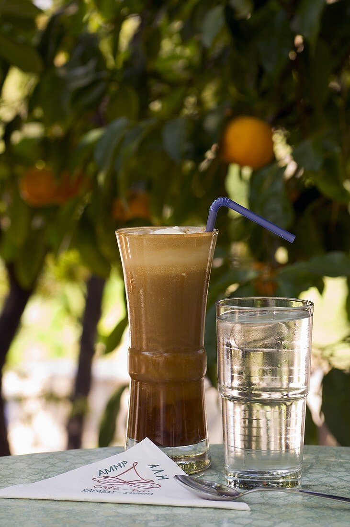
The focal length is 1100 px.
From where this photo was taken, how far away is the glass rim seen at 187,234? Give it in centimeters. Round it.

80

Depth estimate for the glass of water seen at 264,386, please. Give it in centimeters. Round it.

77

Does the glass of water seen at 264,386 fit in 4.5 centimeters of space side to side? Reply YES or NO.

NO.

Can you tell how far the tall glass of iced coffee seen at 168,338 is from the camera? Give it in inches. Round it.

32

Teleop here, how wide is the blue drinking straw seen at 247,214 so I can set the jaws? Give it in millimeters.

6

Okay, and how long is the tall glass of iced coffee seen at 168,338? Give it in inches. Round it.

7

